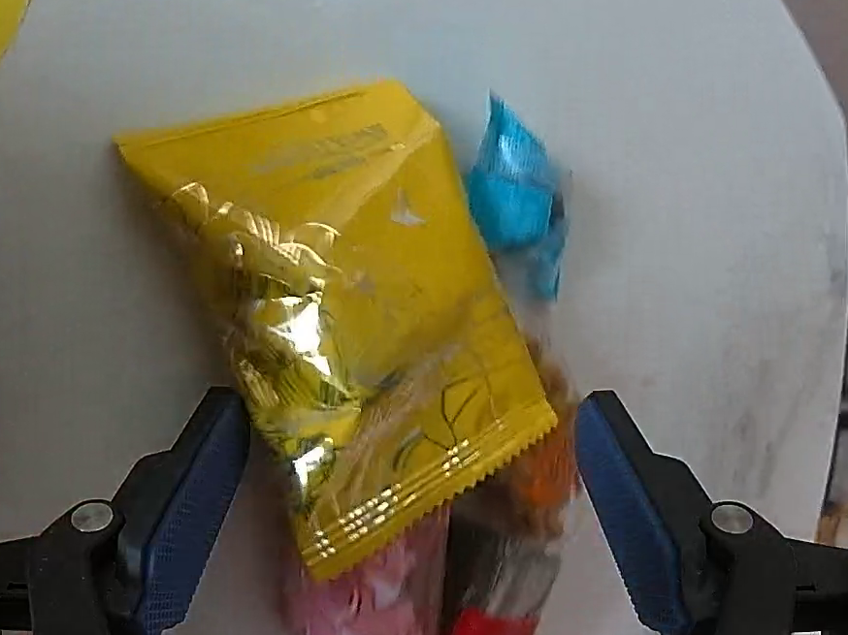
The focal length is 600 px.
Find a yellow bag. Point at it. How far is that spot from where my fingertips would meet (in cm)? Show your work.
Where the fingertips would meet: at (407, 395), depth ~ 13.1 cm
Yellow bag: at (367, 263), depth ~ 11.9 cm
Ahead = object depth - fingertip depth = 11.9 - 13.1 = -1.2 cm
Right of the fingertips ~ -0.8 cm
Down from the fingertips ~ -3.0 cm
Total distance = sqrt(ahead**2 + right**2 + down**2) = sqrt((-1.2)**2 + (-0.8)**2 + (-3.0)**2) = 3.3 cm
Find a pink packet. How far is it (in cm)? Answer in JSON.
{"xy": [338, 622], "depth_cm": 10.6}
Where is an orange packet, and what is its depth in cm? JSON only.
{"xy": [548, 475], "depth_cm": 15.4}
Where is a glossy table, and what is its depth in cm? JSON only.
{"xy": [650, 68], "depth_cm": 24.7}
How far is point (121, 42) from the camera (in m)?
0.117
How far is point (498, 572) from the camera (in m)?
0.127
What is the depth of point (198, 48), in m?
0.129
